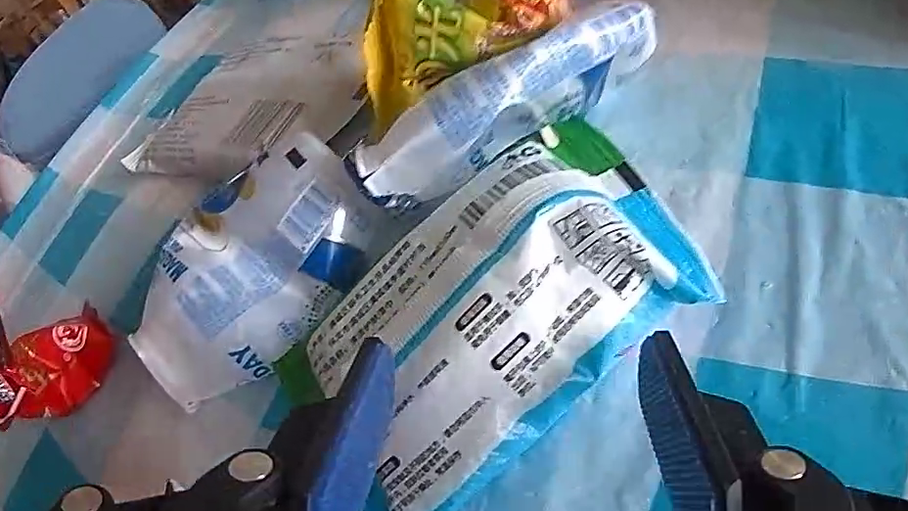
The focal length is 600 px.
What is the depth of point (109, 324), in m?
0.207
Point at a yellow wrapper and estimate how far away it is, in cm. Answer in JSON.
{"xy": [428, 28], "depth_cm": 17.0}
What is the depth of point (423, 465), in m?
0.119
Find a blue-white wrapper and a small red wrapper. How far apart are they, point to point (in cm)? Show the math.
Blue-white wrapper: pixel (517, 107), depth ≈ 15.0 cm
Small red wrapper: pixel (59, 356), depth ≈ 17.5 cm
Offset in the image plane ≈ 19.4 cm
Depth offset = 17.5 - 15.0 = 2.5 cm
Distance = sqrt(offset in the image plane^2 + depth offset^2) = sqrt(19.4^2 + 2.5^2) = 19.6 cm
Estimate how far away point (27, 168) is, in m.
0.351
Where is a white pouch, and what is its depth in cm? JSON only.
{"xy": [249, 262], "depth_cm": 16.8}
